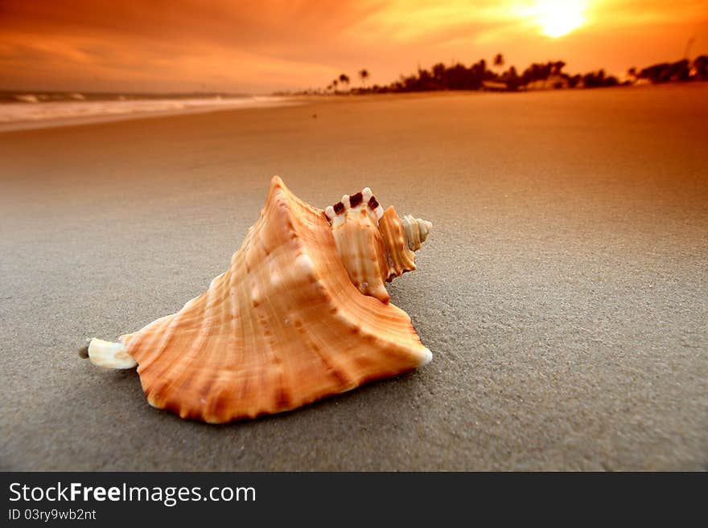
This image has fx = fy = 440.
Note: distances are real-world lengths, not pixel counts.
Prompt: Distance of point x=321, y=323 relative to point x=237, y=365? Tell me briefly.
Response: Estimated: 4 centimeters.

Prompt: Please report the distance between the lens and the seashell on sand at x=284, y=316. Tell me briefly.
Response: The seashell on sand at x=284, y=316 sits about 19 centimeters away.

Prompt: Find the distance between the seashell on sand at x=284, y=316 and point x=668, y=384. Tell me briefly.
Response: Around 17 centimeters, point to point.

